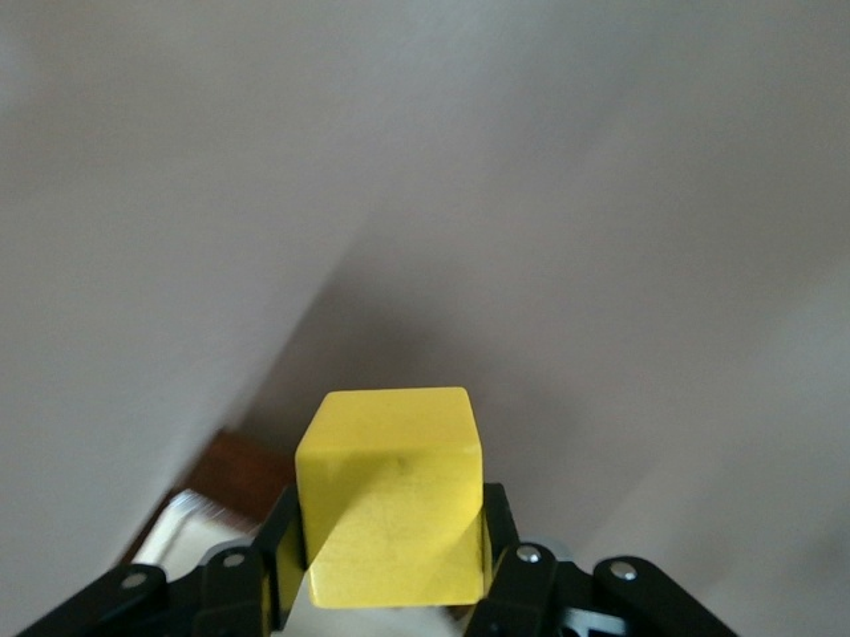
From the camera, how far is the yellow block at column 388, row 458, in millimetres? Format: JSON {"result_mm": 135}
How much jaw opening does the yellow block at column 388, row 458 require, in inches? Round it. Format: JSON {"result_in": 2}
